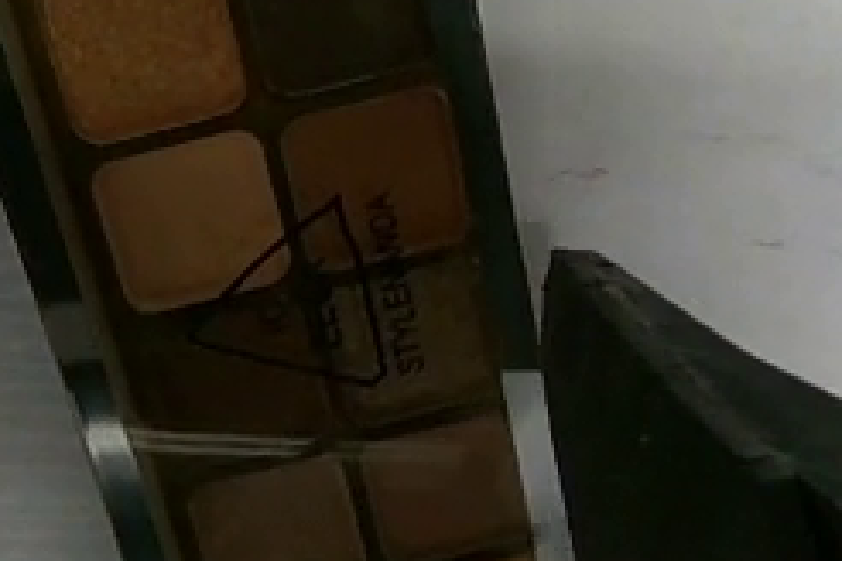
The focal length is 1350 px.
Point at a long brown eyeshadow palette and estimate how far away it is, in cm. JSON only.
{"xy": [261, 217], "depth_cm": 14.7}
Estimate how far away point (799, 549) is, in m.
0.08
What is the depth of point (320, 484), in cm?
16.0
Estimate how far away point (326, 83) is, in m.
0.14
